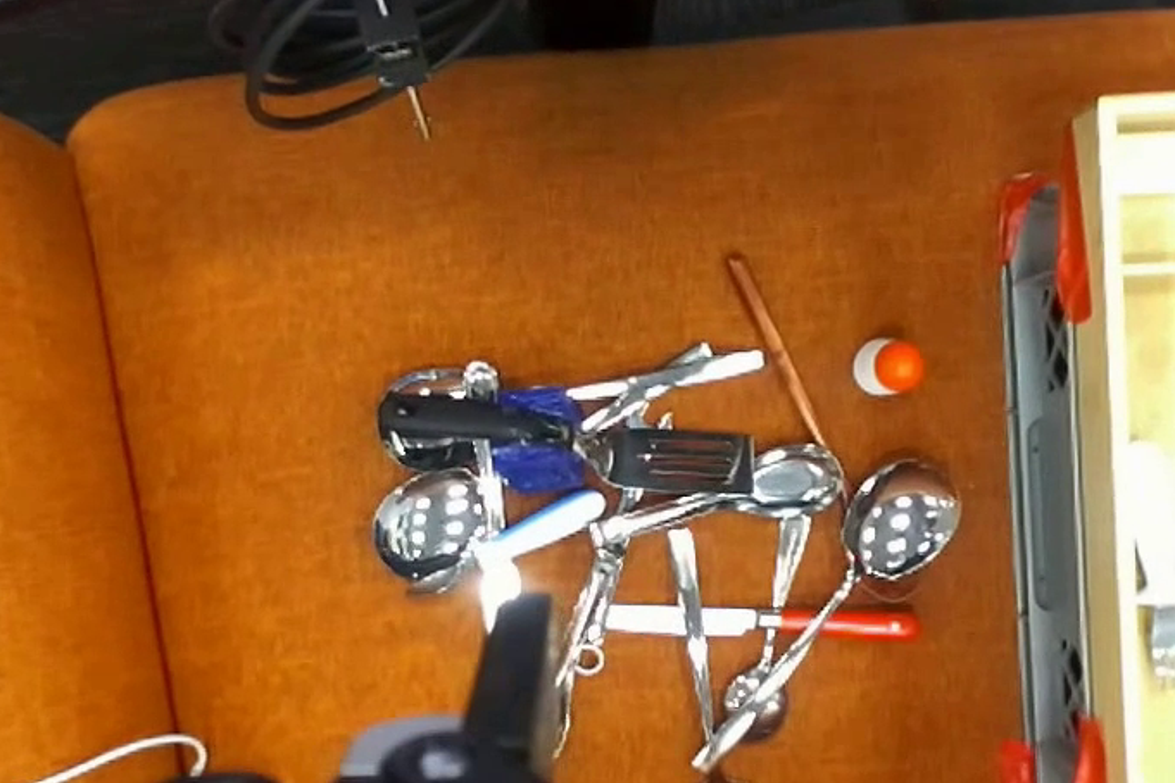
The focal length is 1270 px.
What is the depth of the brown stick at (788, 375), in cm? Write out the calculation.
Physical size ≈ 12.7 cm
Edge pixels: (730, 253), (820, 443)
Apparent size = √((820 − 730)² + (443 − 253)²) = 210 px
Depth = focal length × physical size / apparent size = 1270 × 12.7 / 210 = 76.8 cm
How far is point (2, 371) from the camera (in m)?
0.68
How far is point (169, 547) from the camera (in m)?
0.79
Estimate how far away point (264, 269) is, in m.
0.77
